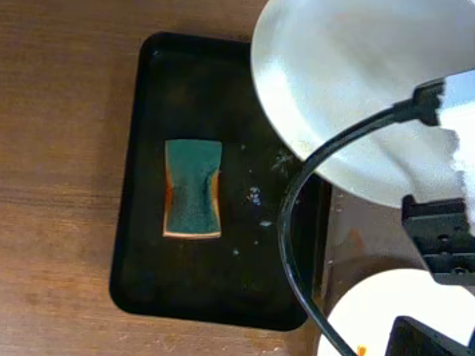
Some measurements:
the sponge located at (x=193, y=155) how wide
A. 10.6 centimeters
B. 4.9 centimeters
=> B. 4.9 centimeters
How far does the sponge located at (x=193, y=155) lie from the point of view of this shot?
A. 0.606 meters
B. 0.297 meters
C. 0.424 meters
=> C. 0.424 meters
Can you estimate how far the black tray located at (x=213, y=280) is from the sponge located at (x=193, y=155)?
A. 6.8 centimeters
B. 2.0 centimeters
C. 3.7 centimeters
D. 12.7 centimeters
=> D. 12.7 centimeters
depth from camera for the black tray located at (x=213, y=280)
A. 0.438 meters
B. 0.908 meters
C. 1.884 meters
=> A. 0.438 meters
